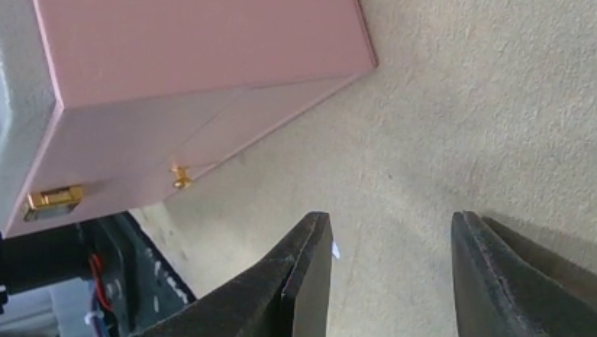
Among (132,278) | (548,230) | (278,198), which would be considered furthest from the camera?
(132,278)

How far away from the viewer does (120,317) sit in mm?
475

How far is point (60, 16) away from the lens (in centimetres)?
13.2

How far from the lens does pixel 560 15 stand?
11.4 cm

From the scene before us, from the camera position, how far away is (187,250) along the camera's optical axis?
13.52 inches

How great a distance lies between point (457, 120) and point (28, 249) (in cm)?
40.4

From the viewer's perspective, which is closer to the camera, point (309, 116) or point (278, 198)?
point (309, 116)

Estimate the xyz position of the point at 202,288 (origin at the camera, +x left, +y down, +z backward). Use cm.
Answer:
(4.8, 6.2, -33.8)

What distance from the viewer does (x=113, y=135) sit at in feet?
0.537

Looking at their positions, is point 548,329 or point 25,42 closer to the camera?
point 548,329

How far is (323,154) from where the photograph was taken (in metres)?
0.202

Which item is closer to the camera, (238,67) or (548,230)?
(548,230)

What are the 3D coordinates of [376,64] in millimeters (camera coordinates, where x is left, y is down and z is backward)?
(-21, -28, -167)

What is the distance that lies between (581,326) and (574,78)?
56 mm

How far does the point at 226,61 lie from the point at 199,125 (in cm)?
3.6

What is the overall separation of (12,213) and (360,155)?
0.136 metres

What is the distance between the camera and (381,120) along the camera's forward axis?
17.1cm

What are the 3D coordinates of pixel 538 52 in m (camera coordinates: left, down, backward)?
(-0.048, -0.023, -0.120)

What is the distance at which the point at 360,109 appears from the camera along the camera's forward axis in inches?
7.06

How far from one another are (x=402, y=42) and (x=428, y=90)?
0.58 inches

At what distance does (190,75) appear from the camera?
0.466 feet

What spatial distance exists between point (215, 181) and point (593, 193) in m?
0.197

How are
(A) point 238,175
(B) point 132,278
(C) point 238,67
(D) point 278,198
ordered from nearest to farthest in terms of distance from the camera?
(C) point 238,67
(D) point 278,198
(A) point 238,175
(B) point 132,278
